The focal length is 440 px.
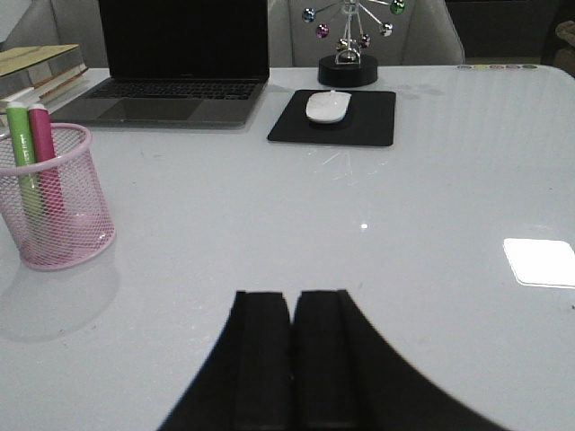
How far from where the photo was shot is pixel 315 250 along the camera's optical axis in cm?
38.7

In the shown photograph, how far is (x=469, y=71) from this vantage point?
0.796 metres

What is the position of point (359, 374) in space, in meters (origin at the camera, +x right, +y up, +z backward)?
(0.014, -0.031, -0.082)

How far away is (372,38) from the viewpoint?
3.185 ft

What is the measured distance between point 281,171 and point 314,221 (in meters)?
0.110

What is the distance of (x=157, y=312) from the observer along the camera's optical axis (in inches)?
13.14

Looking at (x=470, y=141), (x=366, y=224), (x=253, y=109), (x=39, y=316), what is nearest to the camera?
(x=39, y=316)

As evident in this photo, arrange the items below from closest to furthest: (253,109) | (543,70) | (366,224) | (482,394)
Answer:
(482,394) → (366,224) → (253,109) → (543,70)

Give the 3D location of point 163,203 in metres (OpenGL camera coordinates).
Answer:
(-0.127, 0.002, -0.464)

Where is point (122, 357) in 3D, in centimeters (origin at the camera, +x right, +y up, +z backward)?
(-10.9, -10.3, -30.1)

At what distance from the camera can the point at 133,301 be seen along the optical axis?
0.345m

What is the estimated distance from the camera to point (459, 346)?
0.296 meters

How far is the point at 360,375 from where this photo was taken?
8.1cm

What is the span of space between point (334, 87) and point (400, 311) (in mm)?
518

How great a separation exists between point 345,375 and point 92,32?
1290mm

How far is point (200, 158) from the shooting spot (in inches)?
21.66

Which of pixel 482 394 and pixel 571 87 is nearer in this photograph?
pixel 482 394

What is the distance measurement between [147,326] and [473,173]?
1.212 ft

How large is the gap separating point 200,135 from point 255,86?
0.185 metres

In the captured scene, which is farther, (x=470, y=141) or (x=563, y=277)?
(x=470, y=141)

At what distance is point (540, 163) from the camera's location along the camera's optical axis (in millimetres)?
499

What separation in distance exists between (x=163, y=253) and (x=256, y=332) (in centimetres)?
31.4

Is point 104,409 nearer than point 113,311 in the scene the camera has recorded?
Yes
